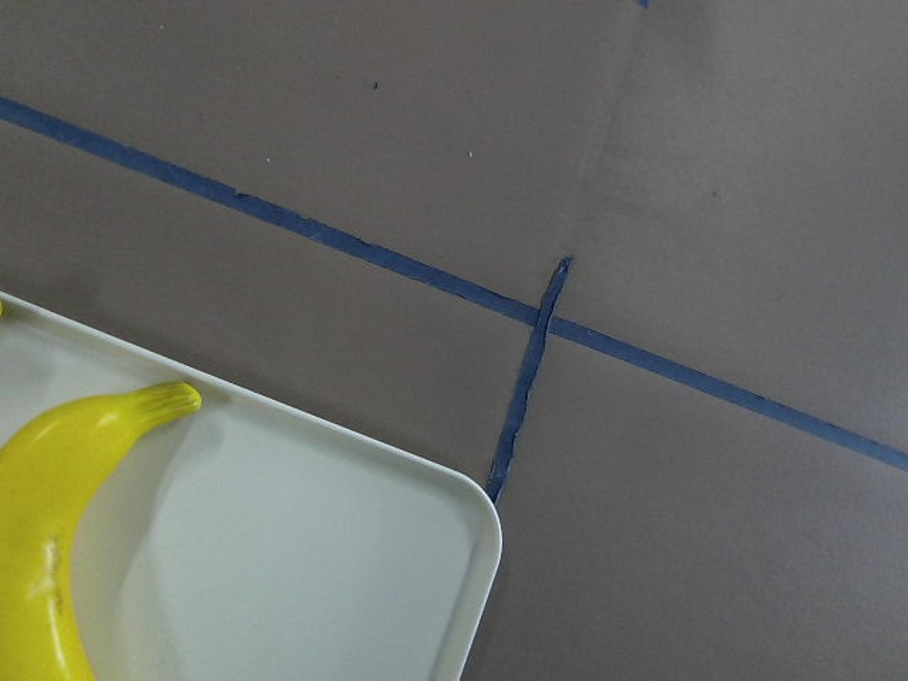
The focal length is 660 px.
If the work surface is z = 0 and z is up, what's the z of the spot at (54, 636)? Its height is 3.1 centimetres.
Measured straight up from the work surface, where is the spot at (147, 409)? It's 2.2 centimetres up.
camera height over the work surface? It's 32.5 centimetres up.
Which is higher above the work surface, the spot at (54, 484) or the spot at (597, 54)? It's the spot at (54, 484).
